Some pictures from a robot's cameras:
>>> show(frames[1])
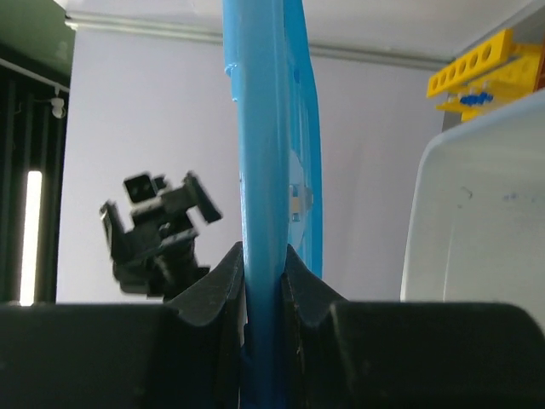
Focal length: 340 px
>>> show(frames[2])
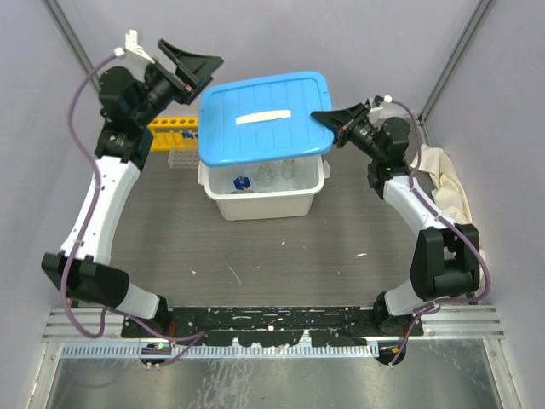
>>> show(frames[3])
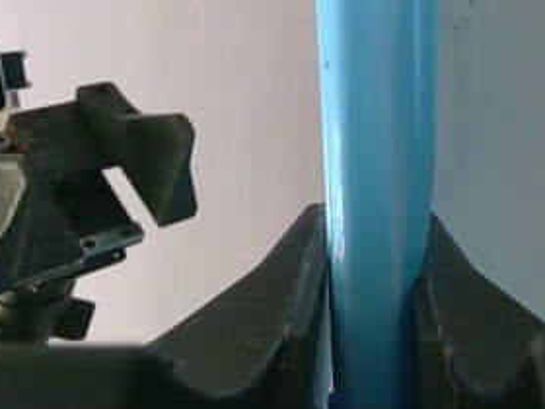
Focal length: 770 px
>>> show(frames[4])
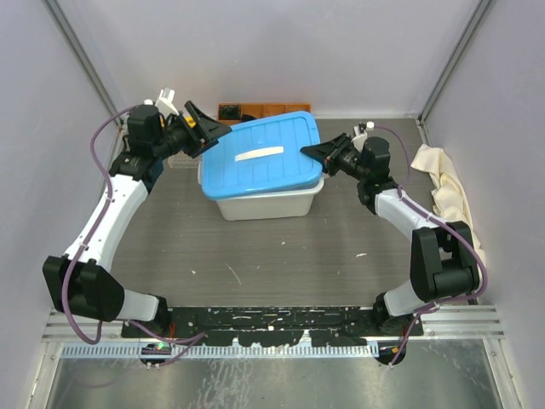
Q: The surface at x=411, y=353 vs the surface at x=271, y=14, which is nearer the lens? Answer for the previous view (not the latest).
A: surface at x=411, y=353
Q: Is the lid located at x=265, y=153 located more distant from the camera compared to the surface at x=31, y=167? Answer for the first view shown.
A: No.
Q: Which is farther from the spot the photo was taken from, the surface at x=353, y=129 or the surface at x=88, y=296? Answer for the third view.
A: surface at x=88, y=296
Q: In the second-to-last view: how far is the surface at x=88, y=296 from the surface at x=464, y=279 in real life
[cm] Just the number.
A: 79.9
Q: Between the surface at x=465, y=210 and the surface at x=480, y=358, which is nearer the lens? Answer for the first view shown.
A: surface at x=480, y=358
